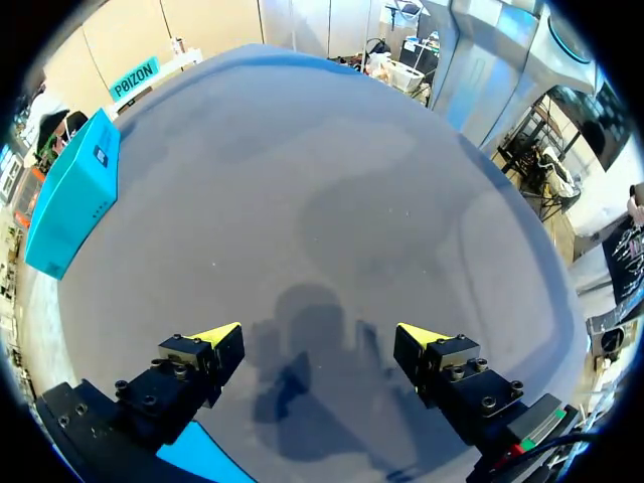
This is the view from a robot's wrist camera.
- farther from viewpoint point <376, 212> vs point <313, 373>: point <376, 212>
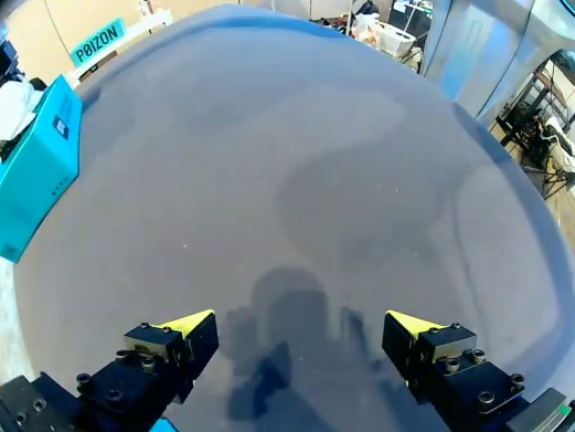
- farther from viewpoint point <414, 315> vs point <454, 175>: point <454, 175>
